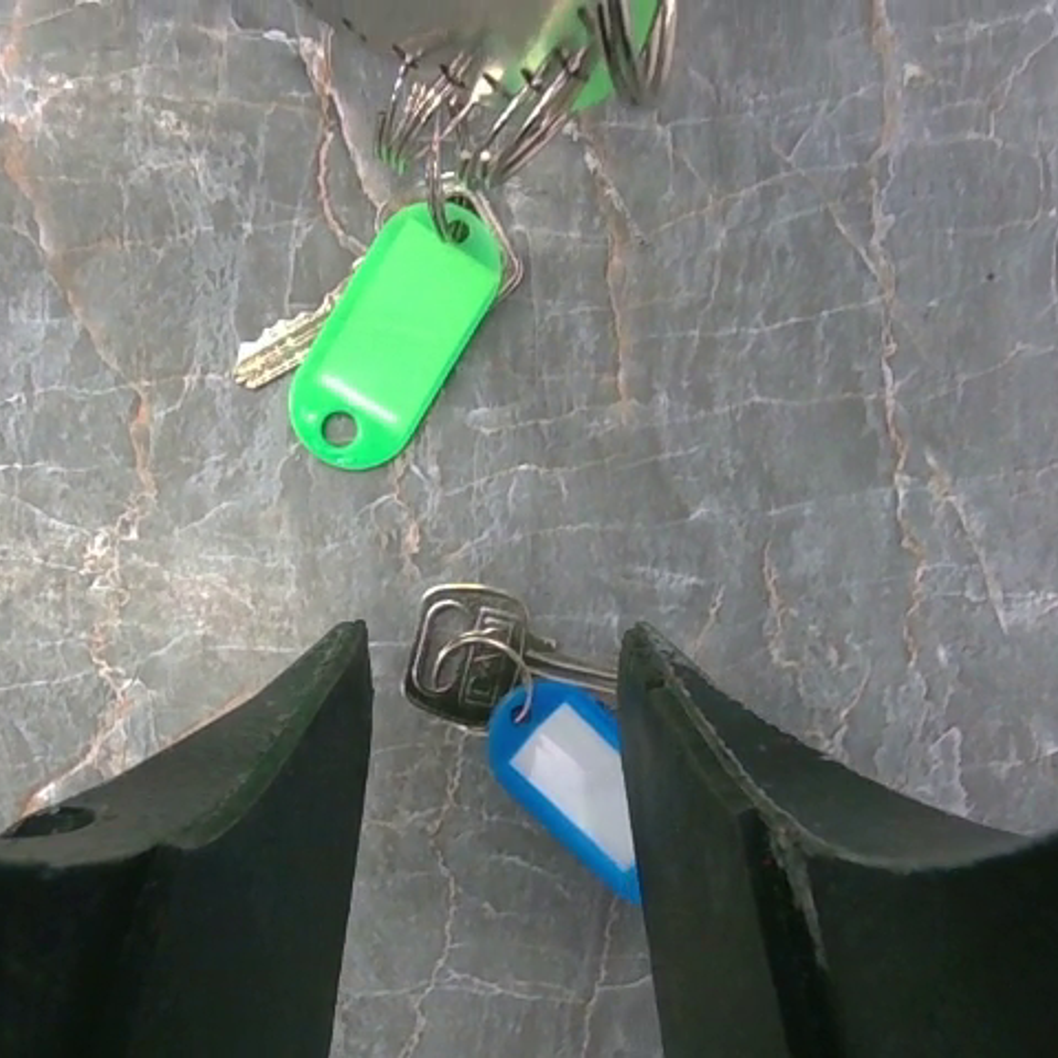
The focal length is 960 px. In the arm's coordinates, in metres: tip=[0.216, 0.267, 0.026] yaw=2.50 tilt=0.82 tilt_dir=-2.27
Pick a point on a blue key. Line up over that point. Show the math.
Blue key: pixel (556, 748)
Going straight down, the gripper lands at: (487, 618)
Offset right in the image ≈ 0.012 m
Offset up in the image ≈ -0.022 m
Image right, in the arm's axes = (cos(yaw), sin(yaw)) = (cos(2.50), sin(2.50)) = (-0.801, 0.598)
Image up, in the arm's axes = (-sin(yaw), cos(yaw)) = (-0.598, -0.801)
Move = offset right · image right + offset up · image up = 0.012 · (-0.801, 0.598) + (-0.022) · (-0.598, -0.801) = (0.004, 0.025) m
Target = tip + move = (0.216, 0.267) + (0.004, 0.025) = (0.220, 0.292) m
Length of the move = √(0.004² + 0.025²) = 0.025 m
Lined up to begin with (within 0.02 m)? 0.025 ≥ 0.02, so no
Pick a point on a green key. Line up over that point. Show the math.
Green key: pixel (419, 296)
Going straight down, the gripper lands at: (487, 618)
Offset right in the image ≈ -0.011 m
Offset up in the image ≈ 0.055 m
Image right, in the arm's axes = (cos(yaw), sin(yaw)) = (cos(2.50), sin(2.50)) = (-0.801, 0.598)
Image up, in the arm's axes = (-sin(yaw), cos(yaw)) = (-0.598, -0.801)
Move = offset right · image right + offset up · image up = -0.011 · (-0.801, 0.598) + 0.055 · (-0.598, -0.801) = (-0.024, -0.051) m
Target = tip + move = (0.216, 0.267) + (-0.024, -0.051) = (0.192, 0.216) m
Length of the move = √((-0.024)² + (-0.051)²) = 0.056 m
Lined up to begin with (within 0.02 m)? 0.056 ≥ 0.02, so no
